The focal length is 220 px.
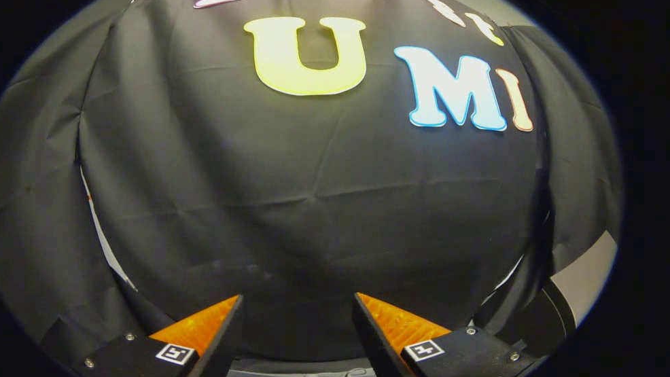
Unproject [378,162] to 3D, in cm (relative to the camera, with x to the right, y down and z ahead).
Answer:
(10.0, -7.0, 50.4)

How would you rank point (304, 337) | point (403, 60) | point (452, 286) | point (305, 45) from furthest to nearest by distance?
point (452, 286) → point (304, 337) → point (403, 60) → point (305, 45)

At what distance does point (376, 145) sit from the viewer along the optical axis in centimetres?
49.9

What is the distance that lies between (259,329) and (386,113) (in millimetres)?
761

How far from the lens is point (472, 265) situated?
61.9 cm

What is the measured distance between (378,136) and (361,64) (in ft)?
0.71

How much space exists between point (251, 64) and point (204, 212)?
39.5cm

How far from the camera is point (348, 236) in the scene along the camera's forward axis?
51.0 cm

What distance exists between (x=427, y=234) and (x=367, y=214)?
0.647ft

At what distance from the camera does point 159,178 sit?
0.36 meters

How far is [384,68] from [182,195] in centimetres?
59.0

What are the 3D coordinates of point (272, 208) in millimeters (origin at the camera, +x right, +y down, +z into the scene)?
(-132, 49, 455)

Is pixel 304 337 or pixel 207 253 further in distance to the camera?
pixel 304 337

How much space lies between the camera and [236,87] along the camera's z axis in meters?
0.40

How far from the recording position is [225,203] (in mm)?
426

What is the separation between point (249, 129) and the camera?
42.0 cm

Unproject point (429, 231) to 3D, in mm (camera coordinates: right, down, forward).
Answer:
(263, 129, 562)

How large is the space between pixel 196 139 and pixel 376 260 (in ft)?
1.75

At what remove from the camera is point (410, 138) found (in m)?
0.52

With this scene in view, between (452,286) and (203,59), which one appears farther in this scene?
(452,286)

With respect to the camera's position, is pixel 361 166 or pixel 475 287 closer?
pixel 361 166

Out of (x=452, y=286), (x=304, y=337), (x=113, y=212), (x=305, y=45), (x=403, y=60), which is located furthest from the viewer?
(x=452, y=286)

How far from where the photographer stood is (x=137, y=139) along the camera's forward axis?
32.2 centimetres
